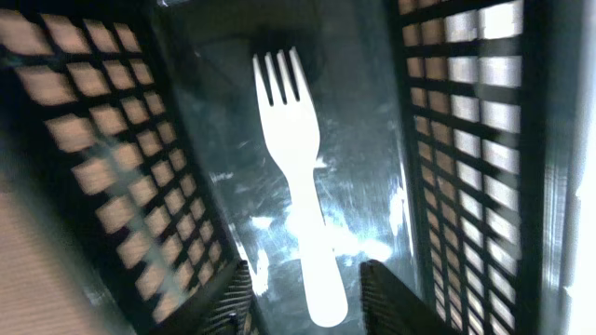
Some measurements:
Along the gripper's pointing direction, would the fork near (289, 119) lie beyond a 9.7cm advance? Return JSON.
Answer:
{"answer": false}
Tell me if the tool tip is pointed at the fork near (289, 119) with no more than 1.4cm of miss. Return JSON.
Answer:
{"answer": false}
